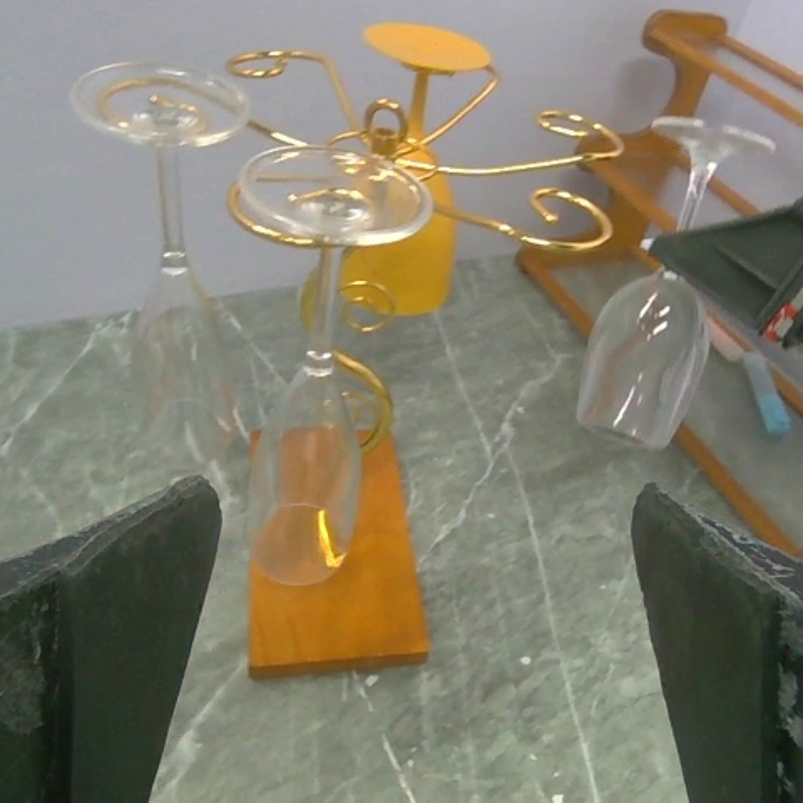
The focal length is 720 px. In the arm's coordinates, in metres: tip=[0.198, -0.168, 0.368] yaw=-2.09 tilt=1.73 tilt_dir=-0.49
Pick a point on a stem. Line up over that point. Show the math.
Stem: at (168, 159)
Spot straight below the gripper: below the picture
Error right in the picture ~ -0.113 m
Error up in the picture ~ 0.198 m
Picture right, in the arm's axes = (cos(yaw), sin(yaw)) = (cos(-2.09), sin(-2.09)) = (-0.496, -0.868)
Picture up, in the arm's axes = (-sin(yaw), cos(yaw)) = (0.868, -0.496)
Move = error right * picture right + error up * picture up = -0.113 * (-0.496, -0.868) + 0.198 * (0.868, -0.496) = (0.228, 0.000) m
Goal = tip + move = (0.198, -0.168) + (0.228, 0.000) = (0.426, -0.168) m
Length of the move = sqrt(0.228**2 + 0.000**2) = 0.228 m
Already lined up (within 0.02 m)? 0.228 >= 0.02, so no
